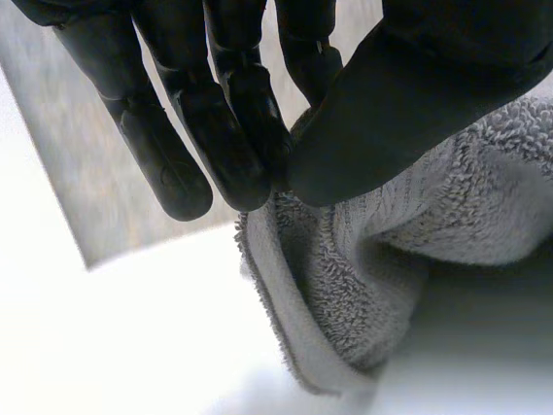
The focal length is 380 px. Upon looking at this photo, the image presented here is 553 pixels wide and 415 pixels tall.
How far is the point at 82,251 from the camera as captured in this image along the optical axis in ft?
2.108

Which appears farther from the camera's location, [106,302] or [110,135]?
[110,135]

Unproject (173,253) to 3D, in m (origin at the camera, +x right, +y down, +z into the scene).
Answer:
(-0.150, 0.067, 0.559)

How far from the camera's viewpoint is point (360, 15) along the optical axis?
61.0 centimetres

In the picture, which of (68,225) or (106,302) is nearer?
(106,302)

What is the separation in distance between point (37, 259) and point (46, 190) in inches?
4.19

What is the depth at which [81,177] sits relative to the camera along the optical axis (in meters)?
0.625

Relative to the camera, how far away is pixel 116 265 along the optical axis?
0.591 meters

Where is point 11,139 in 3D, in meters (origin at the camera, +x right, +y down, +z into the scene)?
(-0.394, -0.101, 0.578)

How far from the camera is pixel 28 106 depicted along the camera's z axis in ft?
1.955

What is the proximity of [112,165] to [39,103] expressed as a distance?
0.138m

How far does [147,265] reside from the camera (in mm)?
530

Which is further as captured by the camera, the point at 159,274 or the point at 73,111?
the point at 73,111

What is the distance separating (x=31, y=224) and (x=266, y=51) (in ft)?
1.459

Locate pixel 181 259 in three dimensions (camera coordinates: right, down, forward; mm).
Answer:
(-126, 68, 508)

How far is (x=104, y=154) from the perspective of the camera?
0.620 metres

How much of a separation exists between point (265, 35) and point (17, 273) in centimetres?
50.9

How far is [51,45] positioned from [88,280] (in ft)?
1.169

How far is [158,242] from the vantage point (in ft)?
2.151

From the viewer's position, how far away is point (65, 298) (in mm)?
496

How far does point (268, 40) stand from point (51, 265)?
47.8 centimetres
